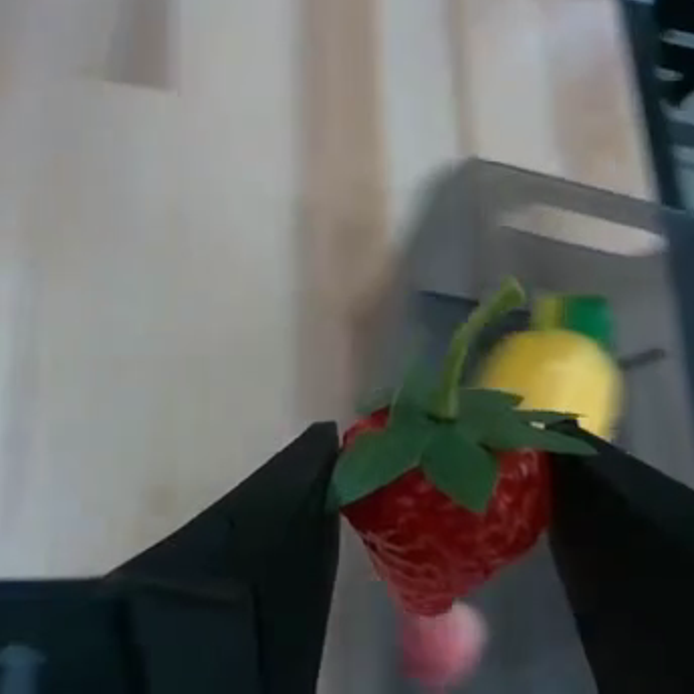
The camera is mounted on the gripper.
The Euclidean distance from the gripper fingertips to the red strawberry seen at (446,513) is 2.1 centimetres.
